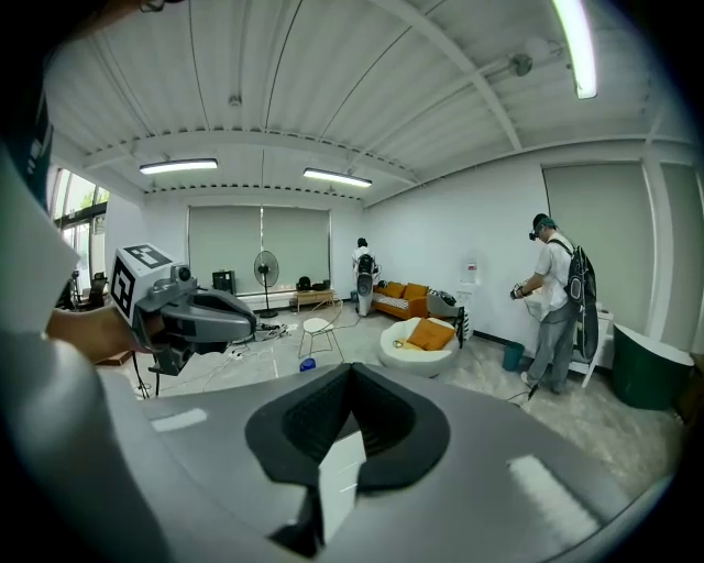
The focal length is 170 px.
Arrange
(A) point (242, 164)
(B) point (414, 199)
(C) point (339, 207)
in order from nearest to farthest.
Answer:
(A) point (242, 164) → (B) point (414, 199) → (C) point (339, 207)

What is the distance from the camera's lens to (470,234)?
7.668ft

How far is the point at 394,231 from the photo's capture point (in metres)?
3.853

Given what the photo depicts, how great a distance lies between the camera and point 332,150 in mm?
2057

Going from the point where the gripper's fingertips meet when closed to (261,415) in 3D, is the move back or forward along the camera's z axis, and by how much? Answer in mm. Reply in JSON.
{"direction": "back", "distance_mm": 63}

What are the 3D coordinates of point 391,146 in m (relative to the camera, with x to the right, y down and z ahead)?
(0.610, -2.077, 2.086)

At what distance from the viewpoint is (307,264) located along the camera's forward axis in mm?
4379

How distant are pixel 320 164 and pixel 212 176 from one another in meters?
2.196

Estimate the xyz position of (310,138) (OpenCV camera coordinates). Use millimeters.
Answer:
(-555, -2012, 1845)

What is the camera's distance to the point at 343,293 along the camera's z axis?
15.963 ft

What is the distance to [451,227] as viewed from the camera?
2.609 metres

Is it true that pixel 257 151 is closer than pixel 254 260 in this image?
Yes

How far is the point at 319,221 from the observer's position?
14.302ft

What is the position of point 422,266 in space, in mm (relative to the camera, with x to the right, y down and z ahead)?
(1471, -339, 3243)

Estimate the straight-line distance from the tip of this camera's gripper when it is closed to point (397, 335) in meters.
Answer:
2.216

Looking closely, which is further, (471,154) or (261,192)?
(261,192)

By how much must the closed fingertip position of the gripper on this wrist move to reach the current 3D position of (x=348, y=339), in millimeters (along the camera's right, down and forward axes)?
(-37, 840, 2472)

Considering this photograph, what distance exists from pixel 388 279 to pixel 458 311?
2.373 m

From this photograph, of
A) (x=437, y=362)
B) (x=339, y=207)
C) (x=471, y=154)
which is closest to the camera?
(x=437, y=362)

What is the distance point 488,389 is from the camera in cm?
120.6

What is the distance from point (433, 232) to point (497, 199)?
1.267 meters

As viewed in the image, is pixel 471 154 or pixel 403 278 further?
pixel 403 278

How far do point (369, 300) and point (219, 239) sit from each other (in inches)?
148.64

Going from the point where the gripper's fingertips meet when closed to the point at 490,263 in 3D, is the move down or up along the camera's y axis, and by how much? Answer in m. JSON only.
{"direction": "up", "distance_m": 0.357}

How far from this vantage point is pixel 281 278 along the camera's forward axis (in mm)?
4101

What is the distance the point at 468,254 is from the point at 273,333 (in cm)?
347.7

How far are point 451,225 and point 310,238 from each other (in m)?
3.334
